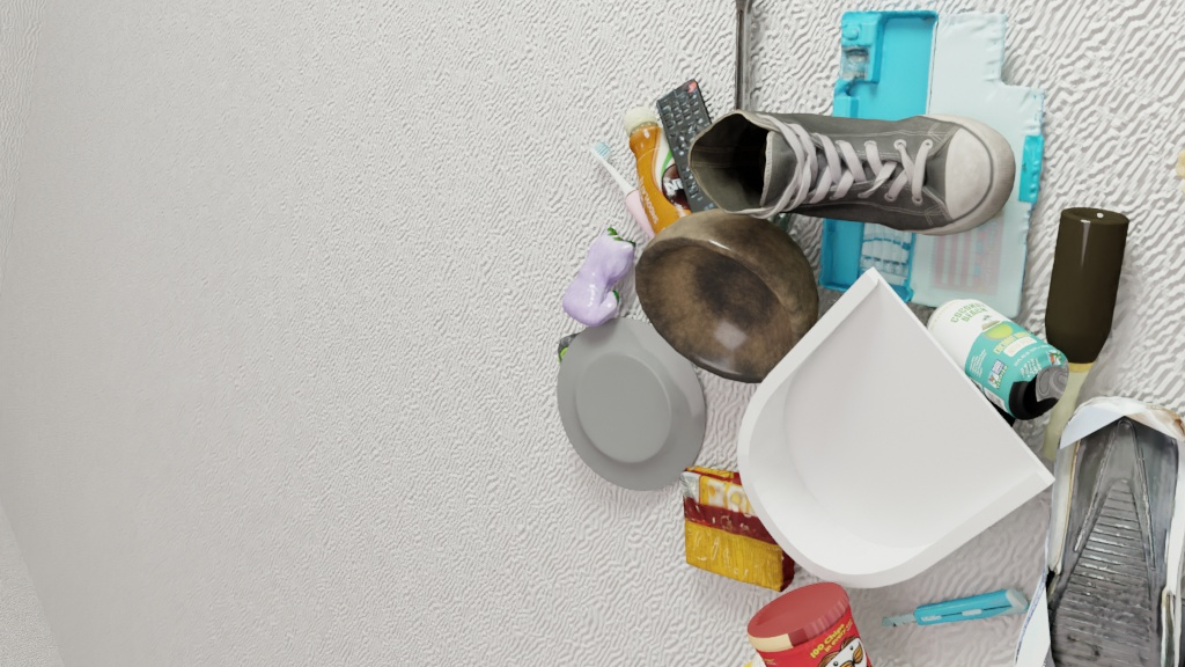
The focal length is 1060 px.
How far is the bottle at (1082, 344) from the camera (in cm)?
75.2
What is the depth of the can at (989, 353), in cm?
75.5
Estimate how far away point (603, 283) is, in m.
1.053
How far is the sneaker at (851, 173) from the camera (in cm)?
78.4
